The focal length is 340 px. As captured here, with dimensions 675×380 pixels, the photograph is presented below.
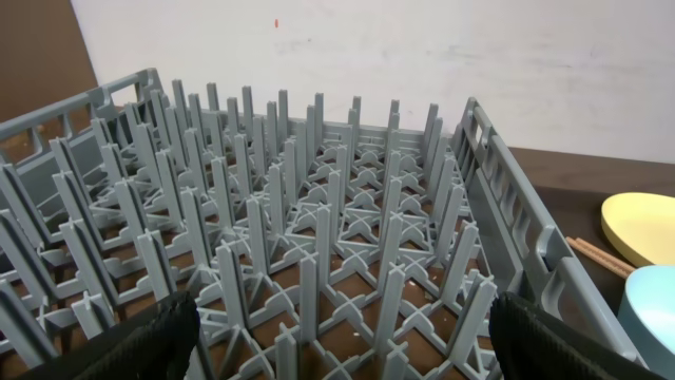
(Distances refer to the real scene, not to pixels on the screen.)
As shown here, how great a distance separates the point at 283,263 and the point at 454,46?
1.378 feet

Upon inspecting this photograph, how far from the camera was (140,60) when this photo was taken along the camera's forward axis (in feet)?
1.958

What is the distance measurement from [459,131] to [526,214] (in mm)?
237

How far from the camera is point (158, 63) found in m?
0.596

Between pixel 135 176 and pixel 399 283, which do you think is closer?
pixel 399 283

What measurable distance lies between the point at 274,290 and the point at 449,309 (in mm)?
146

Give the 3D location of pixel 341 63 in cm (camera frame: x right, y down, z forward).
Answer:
(0.1, -20.5, 55.5)

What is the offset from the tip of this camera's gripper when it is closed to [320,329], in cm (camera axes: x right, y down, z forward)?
(-1.4, 7.0, 16.0)

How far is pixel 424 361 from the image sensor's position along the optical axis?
245 mm

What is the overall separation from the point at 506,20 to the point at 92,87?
27.91 inches

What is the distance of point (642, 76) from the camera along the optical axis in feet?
1.661

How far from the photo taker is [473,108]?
45.5 cm

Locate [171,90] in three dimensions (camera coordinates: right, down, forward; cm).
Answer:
(-30.6, -18.1, 61.7)

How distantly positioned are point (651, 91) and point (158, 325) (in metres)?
0.699

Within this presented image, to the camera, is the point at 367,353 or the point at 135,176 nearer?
the point at 367,353

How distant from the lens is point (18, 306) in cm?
18.3

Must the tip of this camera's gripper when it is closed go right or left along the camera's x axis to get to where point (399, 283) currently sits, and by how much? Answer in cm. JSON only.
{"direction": "right", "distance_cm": 3.6}

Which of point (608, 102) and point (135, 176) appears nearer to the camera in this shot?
point (135, 176)

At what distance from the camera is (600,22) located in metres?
0.480

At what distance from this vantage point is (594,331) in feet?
0.562

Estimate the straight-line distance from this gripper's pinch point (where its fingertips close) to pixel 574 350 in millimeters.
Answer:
55

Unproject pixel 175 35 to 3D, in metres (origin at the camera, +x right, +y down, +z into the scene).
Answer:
(-0.275, -0.259, 0.568)

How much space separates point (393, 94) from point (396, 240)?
0.371 m

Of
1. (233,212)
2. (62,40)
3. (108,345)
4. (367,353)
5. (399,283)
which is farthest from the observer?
(62,40)

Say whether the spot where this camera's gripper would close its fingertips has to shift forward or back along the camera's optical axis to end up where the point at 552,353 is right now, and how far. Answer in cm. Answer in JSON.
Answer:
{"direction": "back", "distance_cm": 2.7}

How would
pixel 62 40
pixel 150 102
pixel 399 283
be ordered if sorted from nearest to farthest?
pixel 399 283
pixel 150 102
pixel 62 40

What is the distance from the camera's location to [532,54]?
1.677 ft
